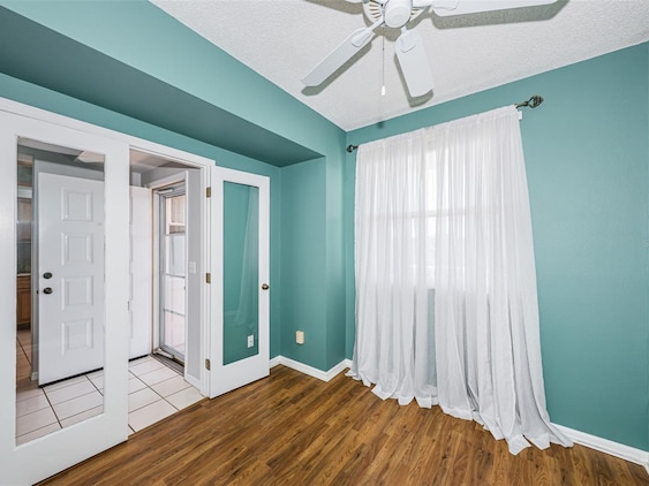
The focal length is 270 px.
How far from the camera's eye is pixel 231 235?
9.13ft

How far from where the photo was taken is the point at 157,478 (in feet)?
5.32

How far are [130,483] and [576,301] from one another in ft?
10.6

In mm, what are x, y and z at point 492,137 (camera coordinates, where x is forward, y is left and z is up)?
(2304, -1404, 885)

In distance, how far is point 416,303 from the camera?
2.58m

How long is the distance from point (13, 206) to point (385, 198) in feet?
9.17

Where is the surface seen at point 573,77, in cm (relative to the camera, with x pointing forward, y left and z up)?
(207, -185, 123)

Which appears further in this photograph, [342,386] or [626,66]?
[342,386]

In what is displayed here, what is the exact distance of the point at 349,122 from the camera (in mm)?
3025

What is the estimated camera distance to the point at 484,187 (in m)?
2.31

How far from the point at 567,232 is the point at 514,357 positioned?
1032 mm

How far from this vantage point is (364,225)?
2.95m

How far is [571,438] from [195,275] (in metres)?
3.41

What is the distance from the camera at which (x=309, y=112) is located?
267 cm

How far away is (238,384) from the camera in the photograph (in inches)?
106

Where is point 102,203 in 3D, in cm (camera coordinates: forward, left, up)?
(186, 159, 28)

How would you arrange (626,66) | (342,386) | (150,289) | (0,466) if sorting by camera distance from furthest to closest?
1. (150,289)
2. (342,386)
3. (626,66)
4. (0,466)

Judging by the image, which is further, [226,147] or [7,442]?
[226,147]

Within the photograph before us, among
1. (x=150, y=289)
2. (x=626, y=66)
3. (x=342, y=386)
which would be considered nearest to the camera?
(x=626, y=66)

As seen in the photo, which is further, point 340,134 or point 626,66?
point 340,134

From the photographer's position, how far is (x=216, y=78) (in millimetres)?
1826

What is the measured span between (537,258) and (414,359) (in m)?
1.37

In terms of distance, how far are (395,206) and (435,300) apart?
3.18 feet
